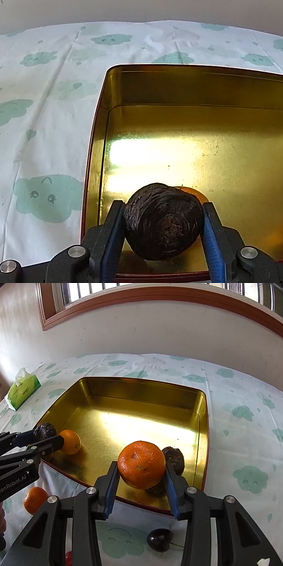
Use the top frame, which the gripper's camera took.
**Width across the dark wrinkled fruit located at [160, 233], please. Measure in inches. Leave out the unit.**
1.5

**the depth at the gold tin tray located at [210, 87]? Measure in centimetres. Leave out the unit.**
22.9

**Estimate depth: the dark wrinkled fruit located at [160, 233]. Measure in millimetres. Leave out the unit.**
101

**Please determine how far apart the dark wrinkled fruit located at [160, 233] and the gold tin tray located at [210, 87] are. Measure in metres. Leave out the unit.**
0.170

